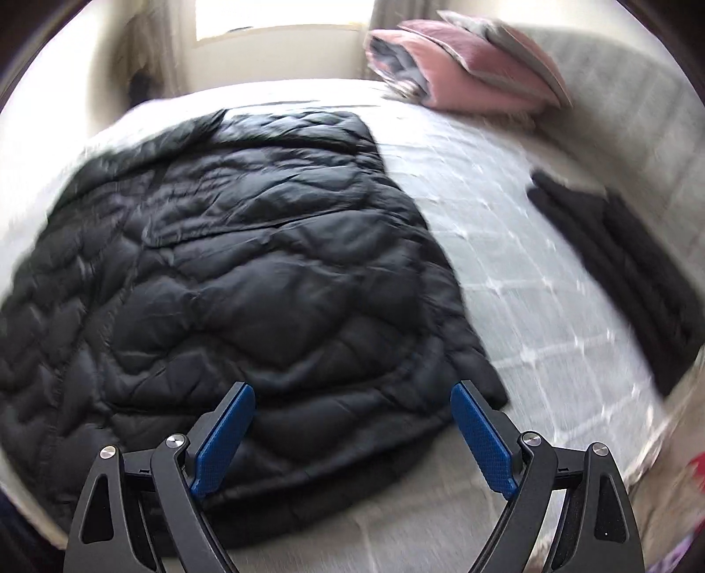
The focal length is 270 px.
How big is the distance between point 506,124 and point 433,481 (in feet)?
3.880

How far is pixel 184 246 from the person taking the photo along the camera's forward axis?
170 millimetres

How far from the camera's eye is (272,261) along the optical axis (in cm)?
15.9

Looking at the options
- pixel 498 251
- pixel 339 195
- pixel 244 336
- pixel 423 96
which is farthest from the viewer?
pixel 423 96

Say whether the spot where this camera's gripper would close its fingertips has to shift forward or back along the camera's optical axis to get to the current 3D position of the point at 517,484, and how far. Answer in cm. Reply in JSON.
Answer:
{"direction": "back", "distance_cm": 7.5}

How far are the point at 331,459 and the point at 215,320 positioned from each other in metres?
0.097

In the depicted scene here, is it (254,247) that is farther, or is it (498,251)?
(498,251)

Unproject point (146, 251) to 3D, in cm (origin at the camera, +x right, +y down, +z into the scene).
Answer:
(-17.1, -4.9, 17.2)

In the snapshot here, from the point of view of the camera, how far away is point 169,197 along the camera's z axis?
0.776 feet

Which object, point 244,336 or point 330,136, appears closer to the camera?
point 244,336

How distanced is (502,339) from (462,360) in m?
0.074

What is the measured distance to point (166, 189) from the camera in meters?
0.250

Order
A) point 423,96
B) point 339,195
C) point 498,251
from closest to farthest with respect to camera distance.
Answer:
point 339,195 → point 498,251 → point 423,96

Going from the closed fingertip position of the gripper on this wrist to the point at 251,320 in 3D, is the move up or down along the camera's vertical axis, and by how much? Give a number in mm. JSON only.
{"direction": "up", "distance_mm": 32}

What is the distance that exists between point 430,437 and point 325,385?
68 mm

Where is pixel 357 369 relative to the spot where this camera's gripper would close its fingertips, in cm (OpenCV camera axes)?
(0.0, -0.6, 1.4)

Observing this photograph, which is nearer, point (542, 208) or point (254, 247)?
point (254, 247)

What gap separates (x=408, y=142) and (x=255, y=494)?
557 mm

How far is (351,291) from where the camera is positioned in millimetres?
159

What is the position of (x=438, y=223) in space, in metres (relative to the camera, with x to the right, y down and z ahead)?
(0.092, -0.098, 0.280)

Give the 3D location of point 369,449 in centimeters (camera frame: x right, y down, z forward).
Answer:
(0.8, 7.0, 12.8)

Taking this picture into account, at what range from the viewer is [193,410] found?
12.4 cm

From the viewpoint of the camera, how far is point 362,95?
2.540 ft

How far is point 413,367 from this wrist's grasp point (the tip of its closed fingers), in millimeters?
39

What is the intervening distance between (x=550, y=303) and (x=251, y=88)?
138.3 cm

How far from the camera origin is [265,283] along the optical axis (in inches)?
5.89

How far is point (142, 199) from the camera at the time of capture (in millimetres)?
239
